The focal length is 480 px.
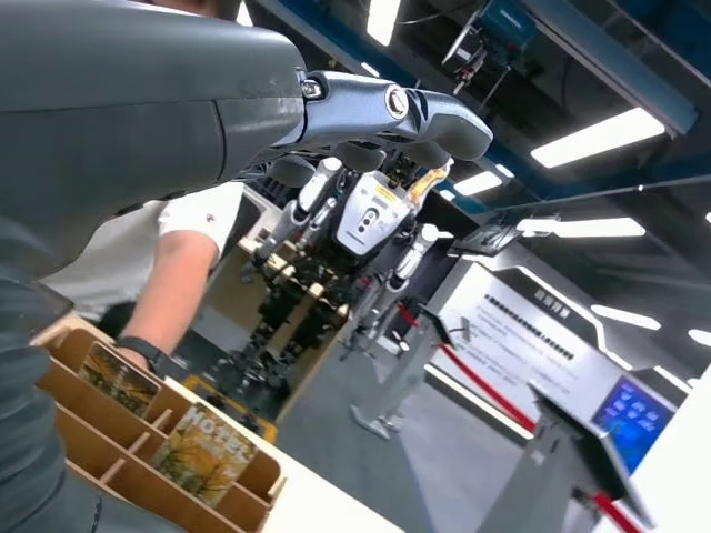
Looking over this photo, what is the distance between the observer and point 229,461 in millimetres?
333

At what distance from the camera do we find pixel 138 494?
309 mm

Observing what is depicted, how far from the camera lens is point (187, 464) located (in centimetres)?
33.3

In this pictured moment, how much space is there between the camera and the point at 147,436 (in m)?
0.331

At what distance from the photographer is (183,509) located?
0.309 metres
